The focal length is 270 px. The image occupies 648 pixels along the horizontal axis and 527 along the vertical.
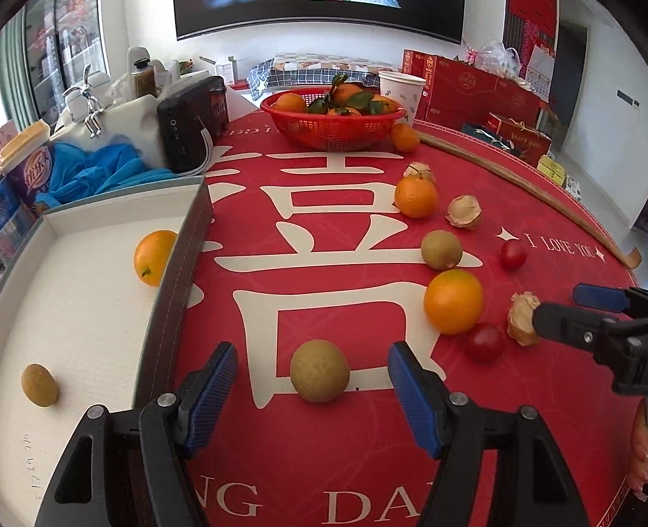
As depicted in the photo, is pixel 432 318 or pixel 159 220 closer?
pixel 432 318

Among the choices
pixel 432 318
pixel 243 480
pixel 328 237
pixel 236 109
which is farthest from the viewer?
pixel 236 109

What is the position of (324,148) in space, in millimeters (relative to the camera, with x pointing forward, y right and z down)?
(271, 1, -125)

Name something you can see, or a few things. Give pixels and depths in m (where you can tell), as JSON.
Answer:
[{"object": "brown kiwi", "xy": [319, 370], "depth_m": 0.099}, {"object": "black radio", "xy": [191, 125], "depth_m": 0.214}, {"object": "white tray", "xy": [85, 311], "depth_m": 0.126}, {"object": "small kiwi", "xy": [40, 385]}]

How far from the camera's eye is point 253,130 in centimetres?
33.4

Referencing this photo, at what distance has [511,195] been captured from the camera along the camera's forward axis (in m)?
0.251

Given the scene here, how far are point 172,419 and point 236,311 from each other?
0.082 meters

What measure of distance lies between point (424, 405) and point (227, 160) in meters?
0.287

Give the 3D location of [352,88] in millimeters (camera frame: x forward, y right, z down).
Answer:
(245, 34, -193)

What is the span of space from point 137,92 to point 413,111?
36.0cm

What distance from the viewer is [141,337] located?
121 mm

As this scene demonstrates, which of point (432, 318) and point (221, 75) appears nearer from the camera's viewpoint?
point (432, 318)

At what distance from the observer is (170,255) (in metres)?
0.119

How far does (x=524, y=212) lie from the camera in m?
0.230

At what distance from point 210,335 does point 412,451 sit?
118 mm

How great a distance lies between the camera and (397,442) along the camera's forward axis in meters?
0.097

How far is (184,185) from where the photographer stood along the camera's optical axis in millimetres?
175

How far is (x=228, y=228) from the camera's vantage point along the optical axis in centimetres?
18.7
